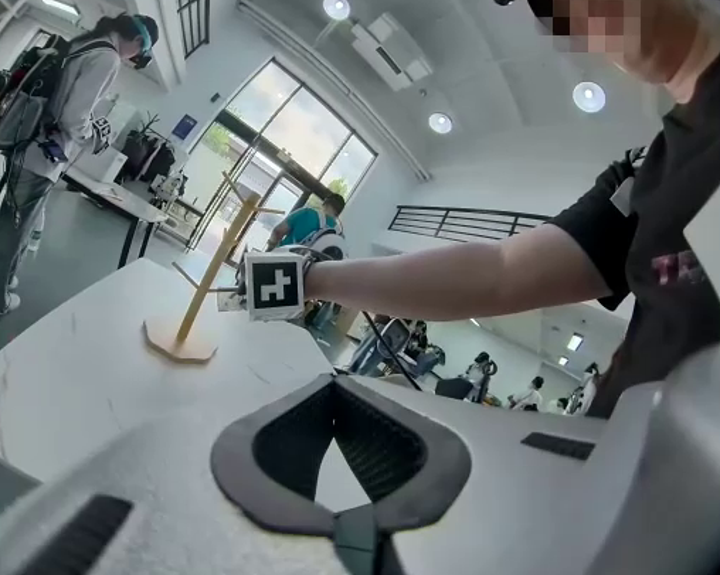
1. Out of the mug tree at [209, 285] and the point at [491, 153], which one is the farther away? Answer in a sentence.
I'd go with the point at [491, 153].
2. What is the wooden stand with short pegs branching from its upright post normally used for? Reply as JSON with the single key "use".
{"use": "hanging mugs or cups"}
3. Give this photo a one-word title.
Reaching
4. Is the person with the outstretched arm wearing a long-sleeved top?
No, the sleeve of their dark top is short.
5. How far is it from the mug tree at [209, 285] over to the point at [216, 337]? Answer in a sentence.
I get 16 cm.
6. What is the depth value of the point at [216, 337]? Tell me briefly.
Maybe 45 cm.
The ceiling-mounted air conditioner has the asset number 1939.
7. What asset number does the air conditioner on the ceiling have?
Asset number 1939
